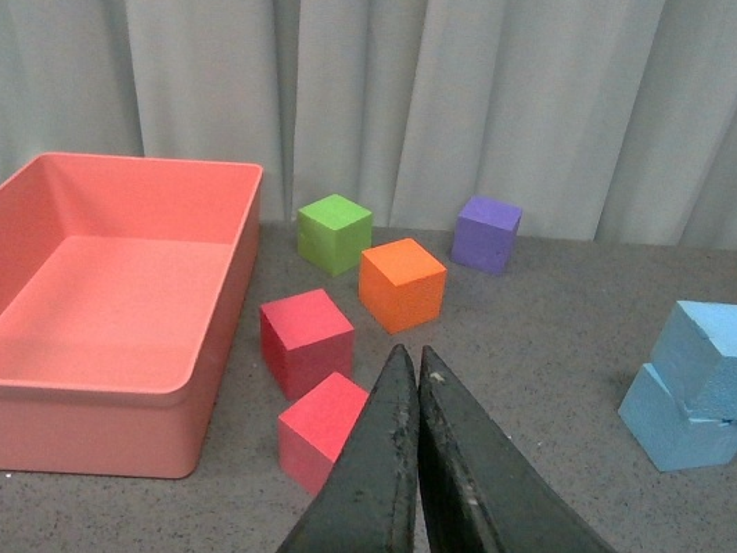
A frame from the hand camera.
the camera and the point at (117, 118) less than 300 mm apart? no
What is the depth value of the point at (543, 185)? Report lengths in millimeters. It's roughly 683 mm from the lens.
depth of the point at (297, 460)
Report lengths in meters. Roughly 0.380 m from the viewpoint.
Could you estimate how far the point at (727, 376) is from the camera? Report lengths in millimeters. Roughly 377 mm.
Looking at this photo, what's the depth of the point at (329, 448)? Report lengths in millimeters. Approximately 355 mm.
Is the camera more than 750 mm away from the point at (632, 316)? no
